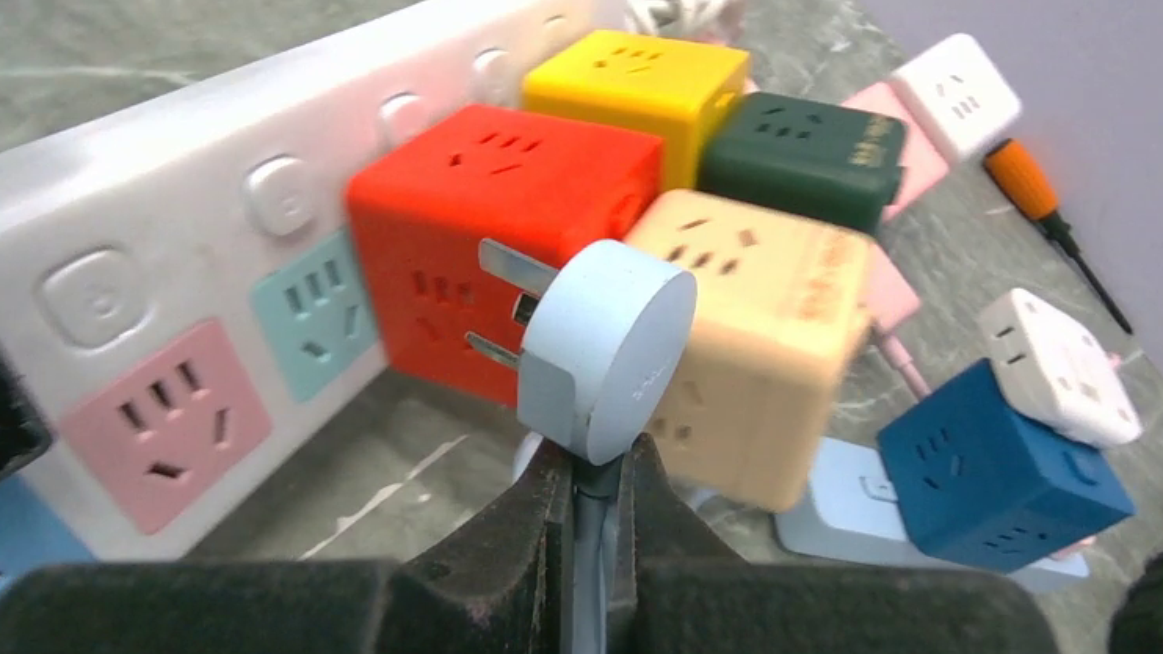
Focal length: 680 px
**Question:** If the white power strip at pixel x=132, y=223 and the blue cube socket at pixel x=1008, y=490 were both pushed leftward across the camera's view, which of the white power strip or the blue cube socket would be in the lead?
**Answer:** the white power strip

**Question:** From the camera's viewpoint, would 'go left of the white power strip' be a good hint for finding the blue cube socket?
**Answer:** no

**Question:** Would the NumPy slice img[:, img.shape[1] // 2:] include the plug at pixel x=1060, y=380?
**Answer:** yes

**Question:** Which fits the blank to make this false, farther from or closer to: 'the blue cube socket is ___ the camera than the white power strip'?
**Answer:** closer to

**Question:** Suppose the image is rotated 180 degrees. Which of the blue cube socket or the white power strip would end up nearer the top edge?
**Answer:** the blue cube socket

